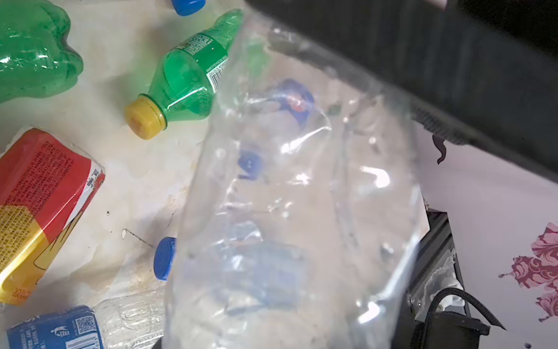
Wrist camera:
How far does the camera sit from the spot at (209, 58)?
27 centimeters
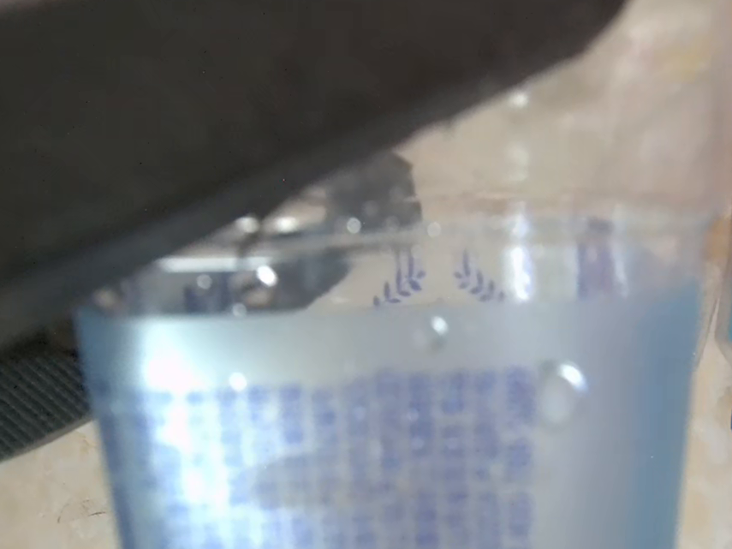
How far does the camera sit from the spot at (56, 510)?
46 centimeters
